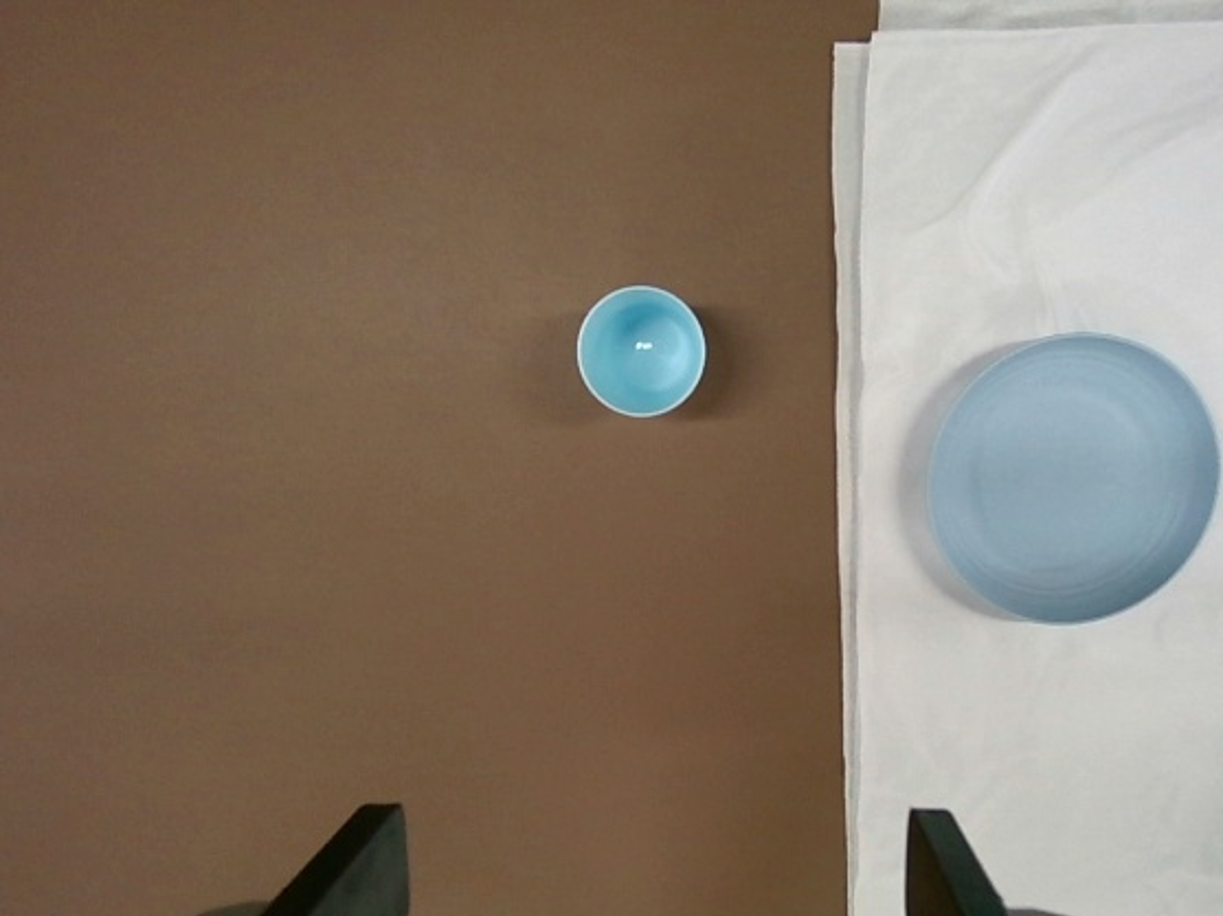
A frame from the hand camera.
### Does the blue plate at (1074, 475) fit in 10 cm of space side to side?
no

